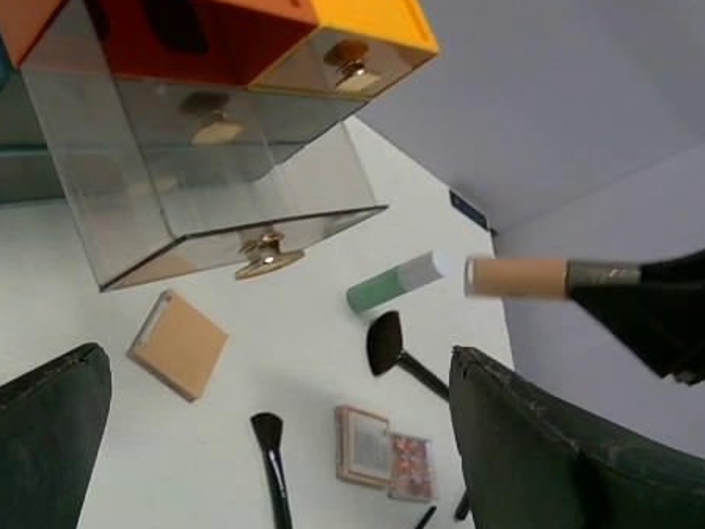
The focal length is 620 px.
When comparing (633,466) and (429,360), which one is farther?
(429,360)

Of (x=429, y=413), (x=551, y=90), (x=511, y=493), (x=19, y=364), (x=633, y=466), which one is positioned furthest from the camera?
(x=551, y=90)

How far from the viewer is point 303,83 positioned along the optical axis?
44.3 centimetres

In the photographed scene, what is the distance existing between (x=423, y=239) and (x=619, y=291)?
17.53 inches

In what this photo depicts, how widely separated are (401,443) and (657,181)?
595 mm

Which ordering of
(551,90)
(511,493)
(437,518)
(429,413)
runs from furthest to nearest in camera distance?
(551,90) → (429,413) → (437,518) → (511,493)

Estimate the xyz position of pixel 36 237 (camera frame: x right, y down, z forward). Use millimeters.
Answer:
(-231, -20, 433)

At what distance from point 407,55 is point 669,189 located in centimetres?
62.7

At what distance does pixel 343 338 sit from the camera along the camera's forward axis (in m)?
0.655

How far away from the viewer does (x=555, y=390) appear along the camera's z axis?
93.8 centimetres

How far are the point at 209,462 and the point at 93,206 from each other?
0.278m

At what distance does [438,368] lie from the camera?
774mm

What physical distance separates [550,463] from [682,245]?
0.919 metres

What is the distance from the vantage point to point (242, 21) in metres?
0.393

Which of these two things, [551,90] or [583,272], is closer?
[583,272]

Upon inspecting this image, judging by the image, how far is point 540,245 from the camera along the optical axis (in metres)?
1.056

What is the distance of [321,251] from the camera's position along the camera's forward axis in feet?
2.240

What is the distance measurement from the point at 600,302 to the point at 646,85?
0.521 meters

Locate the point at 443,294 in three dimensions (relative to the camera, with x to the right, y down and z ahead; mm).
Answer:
(122, 41, 852)

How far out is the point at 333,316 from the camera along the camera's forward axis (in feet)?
2.153

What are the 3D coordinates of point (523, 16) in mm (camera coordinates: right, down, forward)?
(198, -288, 746)

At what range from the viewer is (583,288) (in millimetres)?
450

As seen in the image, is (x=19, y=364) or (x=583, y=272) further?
(x=583, y=272)
